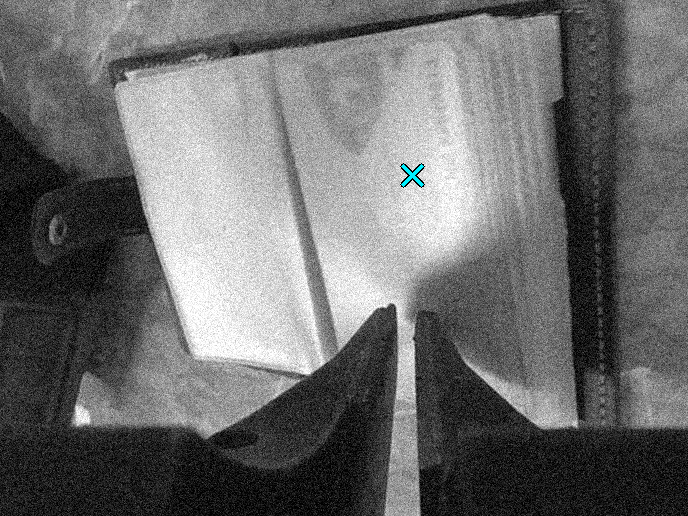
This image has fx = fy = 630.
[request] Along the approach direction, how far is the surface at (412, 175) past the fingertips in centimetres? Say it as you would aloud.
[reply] two centimetres
